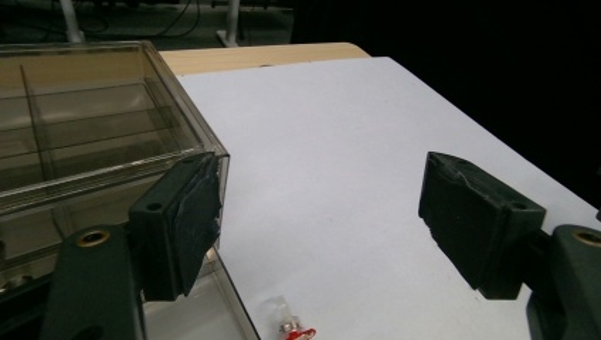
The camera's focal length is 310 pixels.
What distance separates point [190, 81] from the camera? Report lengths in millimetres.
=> 373
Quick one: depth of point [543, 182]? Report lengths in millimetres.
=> 425
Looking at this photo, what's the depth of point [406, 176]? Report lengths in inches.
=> 14.0
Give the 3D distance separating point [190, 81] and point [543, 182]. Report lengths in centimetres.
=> 49.1
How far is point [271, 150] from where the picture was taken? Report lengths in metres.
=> 0.326
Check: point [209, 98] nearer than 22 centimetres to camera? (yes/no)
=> no
